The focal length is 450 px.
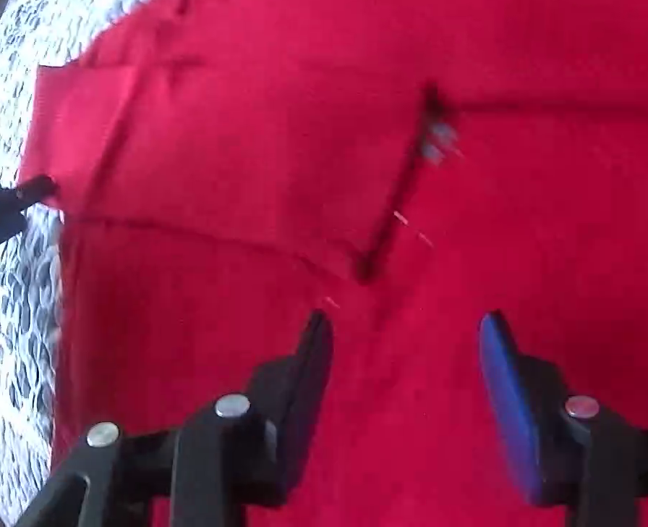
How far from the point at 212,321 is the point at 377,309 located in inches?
3.14

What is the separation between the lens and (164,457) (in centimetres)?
7.6

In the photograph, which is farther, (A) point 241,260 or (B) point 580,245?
(A) point 241,260

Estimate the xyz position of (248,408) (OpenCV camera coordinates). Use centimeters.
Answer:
(-1.5, 2.8, 8.1)

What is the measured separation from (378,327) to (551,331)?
0.202ft

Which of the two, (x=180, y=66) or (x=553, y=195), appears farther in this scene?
(x=180, y=66)

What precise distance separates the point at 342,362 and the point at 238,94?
0.144 meters

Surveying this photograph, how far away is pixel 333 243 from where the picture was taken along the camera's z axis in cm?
17.5

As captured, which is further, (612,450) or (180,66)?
(180,66)

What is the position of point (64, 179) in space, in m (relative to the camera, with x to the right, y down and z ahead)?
(-0.198, -0.056, 0.290)

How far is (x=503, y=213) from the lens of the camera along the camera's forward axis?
0.483ft

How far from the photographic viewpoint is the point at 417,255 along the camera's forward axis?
0.161 metres

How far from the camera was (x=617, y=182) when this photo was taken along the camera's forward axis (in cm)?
12.8

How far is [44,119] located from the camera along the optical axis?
0.332 meters

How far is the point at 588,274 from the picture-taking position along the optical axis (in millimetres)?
129

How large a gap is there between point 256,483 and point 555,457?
0.052 meters

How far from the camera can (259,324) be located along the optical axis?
18.7cm
